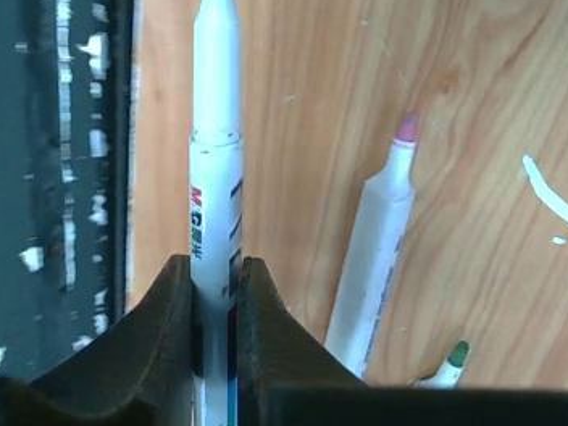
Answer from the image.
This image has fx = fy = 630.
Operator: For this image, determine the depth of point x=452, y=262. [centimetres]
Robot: 17.1 cm
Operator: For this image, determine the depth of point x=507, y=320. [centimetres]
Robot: 18.0 cm
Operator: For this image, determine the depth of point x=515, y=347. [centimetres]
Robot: 18.4 cm
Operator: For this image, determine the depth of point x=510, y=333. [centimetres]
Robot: 18.2 cm
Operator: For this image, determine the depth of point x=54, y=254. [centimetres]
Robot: 17.5 cm
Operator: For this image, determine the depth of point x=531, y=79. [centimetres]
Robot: 14.7 cm
